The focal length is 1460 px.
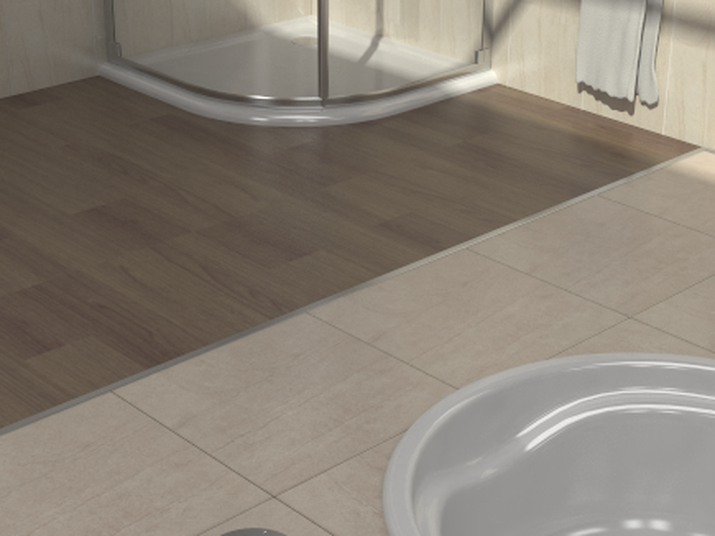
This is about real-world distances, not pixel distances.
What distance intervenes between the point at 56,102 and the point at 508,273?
173 centimetres

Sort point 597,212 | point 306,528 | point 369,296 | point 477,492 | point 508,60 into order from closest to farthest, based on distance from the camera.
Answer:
1. point 306,528
2. point 477,492
3. point 369,296
4. point 597,212
5. point 508,60

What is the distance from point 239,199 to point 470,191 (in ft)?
1.98

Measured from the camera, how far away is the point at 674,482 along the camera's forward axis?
2973mm

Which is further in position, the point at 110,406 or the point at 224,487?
the point at 110,406

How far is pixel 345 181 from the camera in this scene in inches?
152

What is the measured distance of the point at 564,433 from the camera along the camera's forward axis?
2.91 meters

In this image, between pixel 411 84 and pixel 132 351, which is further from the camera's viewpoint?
pixel 411 84

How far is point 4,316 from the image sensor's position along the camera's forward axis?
10.3 feet

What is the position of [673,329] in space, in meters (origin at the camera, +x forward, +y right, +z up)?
(3.10, 0.67, -0.13)

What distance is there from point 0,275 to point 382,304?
0.87 metres

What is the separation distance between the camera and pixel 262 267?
3372 mm

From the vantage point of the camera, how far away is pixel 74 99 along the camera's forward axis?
4455mm

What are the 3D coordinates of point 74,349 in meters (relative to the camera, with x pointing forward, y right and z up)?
(3.01, -0.58, -0.17)

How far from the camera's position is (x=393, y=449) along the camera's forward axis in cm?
267

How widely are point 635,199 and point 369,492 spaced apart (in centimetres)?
151

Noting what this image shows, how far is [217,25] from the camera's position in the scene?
13.8 feet

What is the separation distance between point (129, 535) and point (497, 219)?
1.51 metres

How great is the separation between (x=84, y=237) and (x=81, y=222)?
92 millimetres

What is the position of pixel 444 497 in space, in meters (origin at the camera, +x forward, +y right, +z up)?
(2.65, 0.16, -0.41)

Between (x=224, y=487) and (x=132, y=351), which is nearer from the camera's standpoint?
(x=224, y=487)

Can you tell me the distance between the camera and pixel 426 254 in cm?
344

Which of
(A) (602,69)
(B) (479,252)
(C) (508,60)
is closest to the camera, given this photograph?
(B) (479,252)
